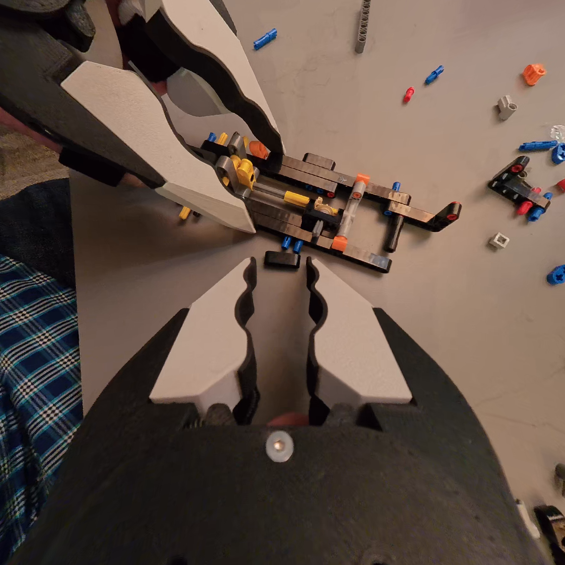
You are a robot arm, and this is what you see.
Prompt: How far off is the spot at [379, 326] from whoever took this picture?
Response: 8.5 cm.

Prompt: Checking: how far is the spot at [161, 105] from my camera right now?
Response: 9.9 cm.

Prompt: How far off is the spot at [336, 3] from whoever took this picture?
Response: 22.0 cm.

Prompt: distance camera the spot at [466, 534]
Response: 3.9 cm.

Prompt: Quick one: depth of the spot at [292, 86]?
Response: 19.6 cm.

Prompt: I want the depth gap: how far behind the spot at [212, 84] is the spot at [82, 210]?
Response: 4.0 cm.

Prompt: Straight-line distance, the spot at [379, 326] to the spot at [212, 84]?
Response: 15.0 cm.

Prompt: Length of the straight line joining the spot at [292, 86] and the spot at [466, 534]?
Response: 25.9 cm.

